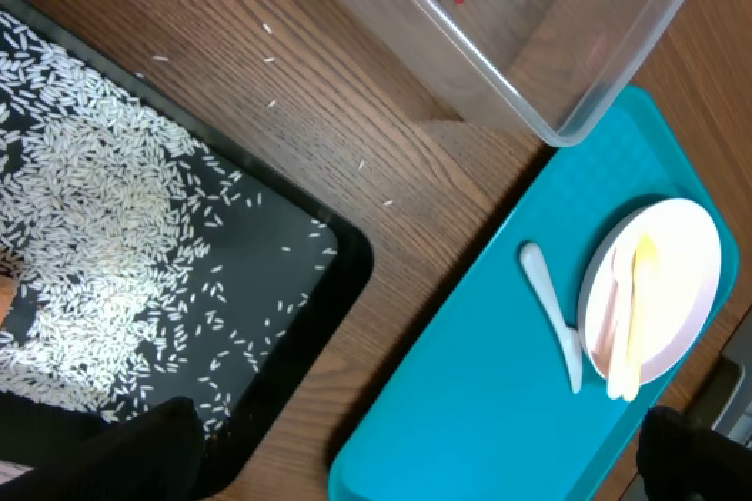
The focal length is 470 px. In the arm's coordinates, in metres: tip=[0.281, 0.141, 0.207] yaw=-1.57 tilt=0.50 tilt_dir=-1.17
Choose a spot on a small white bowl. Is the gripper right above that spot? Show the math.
Small white bowl: pixel (674, 220)
Where the gripper would land: (261, 227)
Gap right in the image ≈ 0.365 m
Gap up in the image ≈ -0.021 m
Image right, in the arm's axes = (cos(yaw), sin(yaw)) = (cos(-1.57), sin(-1.57)) = (0.001, -1.000)
Image up, in the arm's axes = (-sin(yaw), cos(yaw)) = (1.000, 0.001)
Move = gap right * image right + gap up * image up = 0.365 * (0.001, -1.000) + (-0.021) * (1.000, 0.001) = (-0.021, -0.365) m
New position = tip + move = (0.281, 0.141) + (-0.021, -0.365) = (0.260, -0.224) m
Length of the move = sqrt((-0.021)^2 + (-0.365)^2) = 0.366 m
Lined up (within 0.02 m)? 0.366 >= 0.02, so no
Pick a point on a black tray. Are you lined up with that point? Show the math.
Black tray: pixel (24, 447)
Where the gripper would land: (261, 227)
Gap right in the image ≈ -0.124 m
Gap up in the image ≈ -0.097 m
Image right, in the arm's axes = (cos(yaw), sin(yaw)) = (cos(-1.57), sin(-1.57)) = (0.001, -1.000)
Image up, in the arm's axes = (-sin(yaw), cos(yaw)) = (1.000, 0.001)
Move = gap right * image right + gap up * image up = -0.124 * (0.001, -1.000) + (-0.097) * (1.000, 0.001) = (-0.097, 0.124) m
New position = tip + move = (0.281, 0.141) + (-0.097, 0.124) = (0.184, 0.265) m
Length of the move = sqrt((-0.097)^2 + 0.124^2) = 0.157 m
Lined up (within 0.02 m)? 0.157 >= 0.02, so no
